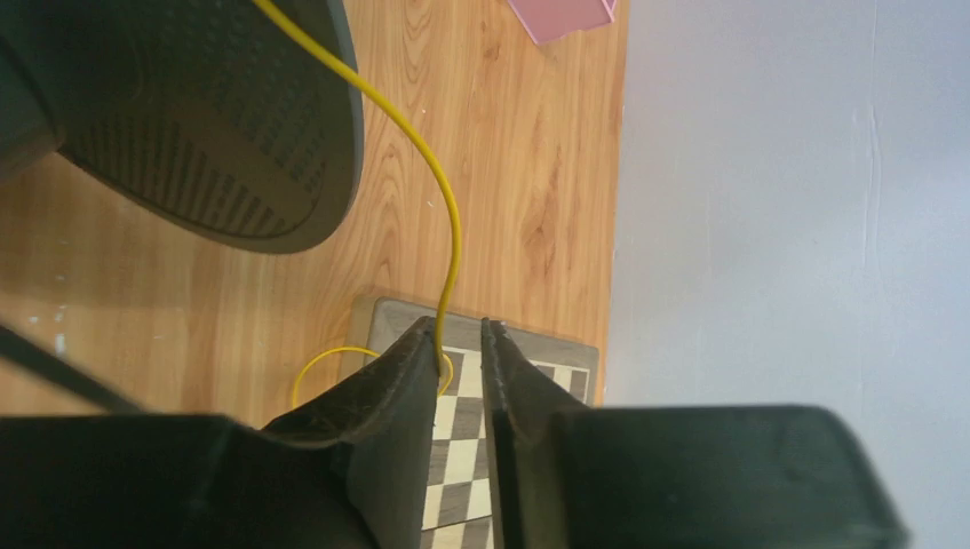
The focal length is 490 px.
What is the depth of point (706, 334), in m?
0.500
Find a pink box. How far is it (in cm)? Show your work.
Pixel: (543, 28)
Edge pixels: (521, 21), (612, 21)
Apparent span = 612 − 521 = 91 px
Real span ≈ 7.8 cm
Depth = focal length × real span / apparent span = 490 × 7.8 / 91 = 42.0 cm
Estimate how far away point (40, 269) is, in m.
0.193
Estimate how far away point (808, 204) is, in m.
0.453
